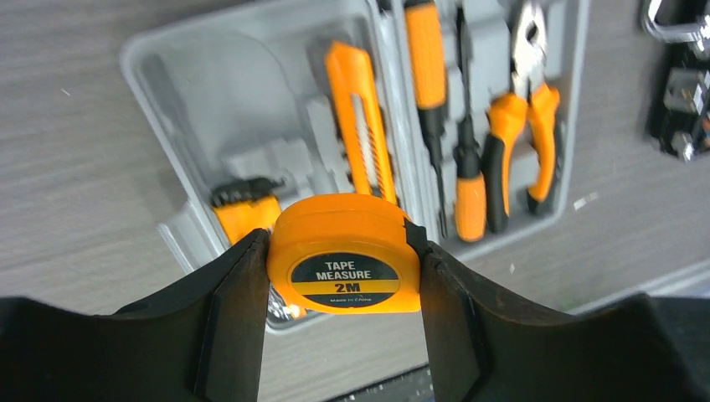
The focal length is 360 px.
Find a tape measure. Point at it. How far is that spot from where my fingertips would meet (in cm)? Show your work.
Where the fingertips would meet: pixel (347, 246), depth ≈ 14.9 cm
Tape measure: pixel (343, 259), depth ≈ 12.2 cm
Forward = object depth - fingertip depth = 12.2 - 14.9 = -2.7 cm
Right of the fingertips ≈ -0.1 cm
Down from the fingertips ≈ 0.1 cm
Distance = √(forward² + right² + down²) = √((-2.7)² + (-0.1)² + 0.1²) = 2.7 cm
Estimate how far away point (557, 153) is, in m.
0.260
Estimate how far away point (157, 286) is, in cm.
23.8
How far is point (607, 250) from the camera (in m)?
0.380
